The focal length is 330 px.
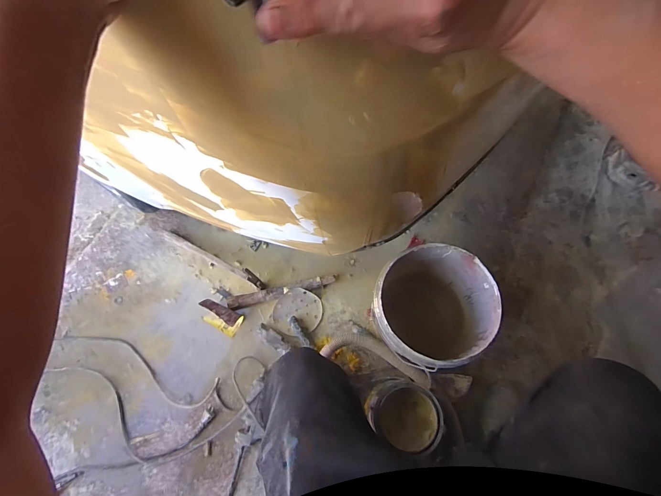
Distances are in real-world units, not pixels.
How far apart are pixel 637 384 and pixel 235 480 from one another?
84.1 centimetres

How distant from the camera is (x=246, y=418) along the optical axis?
2.685ft

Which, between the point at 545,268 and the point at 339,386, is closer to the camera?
the point at 339,386

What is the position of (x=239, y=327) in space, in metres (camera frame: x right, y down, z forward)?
(-0.262, 0.228, 0.941)

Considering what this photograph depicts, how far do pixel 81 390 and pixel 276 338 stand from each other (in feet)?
1.91

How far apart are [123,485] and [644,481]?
1.04 m

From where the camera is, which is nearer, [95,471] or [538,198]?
[95,471]

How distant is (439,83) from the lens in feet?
0.93

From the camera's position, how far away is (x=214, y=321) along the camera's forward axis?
37.07 inches

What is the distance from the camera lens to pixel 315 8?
0.600 feet

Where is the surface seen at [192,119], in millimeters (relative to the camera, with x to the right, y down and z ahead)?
(-117, -108, 277)

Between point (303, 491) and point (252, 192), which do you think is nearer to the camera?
point (252, 192)

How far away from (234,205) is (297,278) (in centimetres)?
57.2

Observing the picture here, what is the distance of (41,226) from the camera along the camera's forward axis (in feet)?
0.61

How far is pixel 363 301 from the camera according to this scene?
3.147 ft

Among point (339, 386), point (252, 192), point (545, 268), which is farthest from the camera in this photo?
point (545, 268)

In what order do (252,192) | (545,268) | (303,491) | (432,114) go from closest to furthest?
1. (432,114)
2. (252,192)
3. (303,491)
4. (545,268)

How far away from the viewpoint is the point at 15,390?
0.18 meters

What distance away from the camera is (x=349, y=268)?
3.244 ft

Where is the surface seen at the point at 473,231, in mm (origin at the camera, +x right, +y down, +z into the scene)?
(451, -54, 1038)

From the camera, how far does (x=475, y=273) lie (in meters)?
0.76

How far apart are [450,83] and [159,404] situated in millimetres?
967

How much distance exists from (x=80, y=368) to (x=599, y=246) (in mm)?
1571
